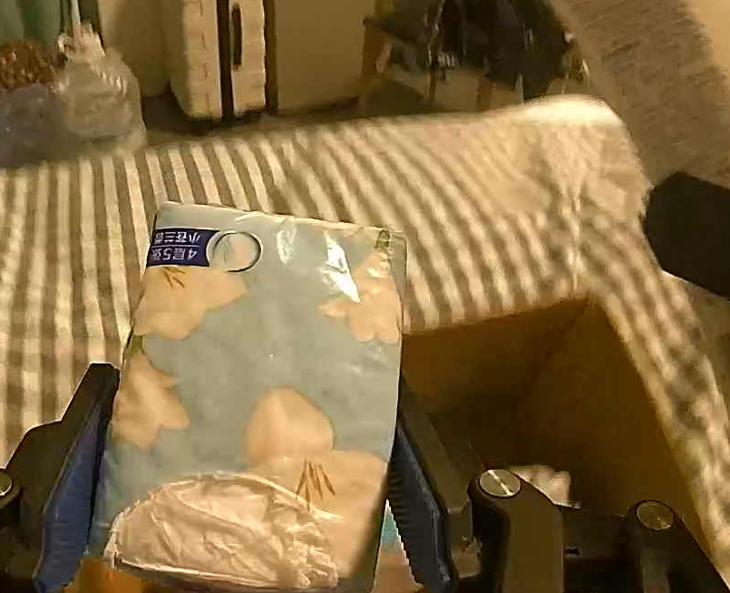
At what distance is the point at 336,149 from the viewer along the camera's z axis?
42.6cm

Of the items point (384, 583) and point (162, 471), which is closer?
point (162, 471)

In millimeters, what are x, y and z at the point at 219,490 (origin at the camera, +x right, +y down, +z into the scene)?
(-23, 33, 87)

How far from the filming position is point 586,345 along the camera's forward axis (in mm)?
240

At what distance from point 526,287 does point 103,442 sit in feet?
0.972

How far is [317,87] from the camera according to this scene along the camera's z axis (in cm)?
183.6

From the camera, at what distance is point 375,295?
106mm

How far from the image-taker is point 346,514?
9.1 cm

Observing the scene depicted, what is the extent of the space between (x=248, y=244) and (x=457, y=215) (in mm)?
282

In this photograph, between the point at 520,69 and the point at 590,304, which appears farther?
the point at 520,69

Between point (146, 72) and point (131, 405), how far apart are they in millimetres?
2095

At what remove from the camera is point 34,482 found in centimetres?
7.0

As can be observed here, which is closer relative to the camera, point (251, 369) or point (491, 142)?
point (251, 369)

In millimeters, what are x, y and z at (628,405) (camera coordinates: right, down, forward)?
(113, 47, 215)

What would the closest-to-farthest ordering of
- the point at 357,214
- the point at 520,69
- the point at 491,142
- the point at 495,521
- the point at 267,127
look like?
1. the point at 495,521
2. the point at 357,214
3. the point at 491,142
4. the point at 520,69
5. the point at 267,127

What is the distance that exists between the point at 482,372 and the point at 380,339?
0.518 feet

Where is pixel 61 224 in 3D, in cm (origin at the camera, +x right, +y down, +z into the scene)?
(-20.5, -4.7, 33.7)

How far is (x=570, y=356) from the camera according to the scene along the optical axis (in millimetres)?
250

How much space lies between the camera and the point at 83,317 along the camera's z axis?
0.278 m

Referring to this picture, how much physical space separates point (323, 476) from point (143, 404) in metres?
0.033

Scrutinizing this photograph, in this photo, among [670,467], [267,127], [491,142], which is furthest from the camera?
[267,127]

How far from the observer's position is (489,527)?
7.9cm

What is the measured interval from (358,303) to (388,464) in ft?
0.099
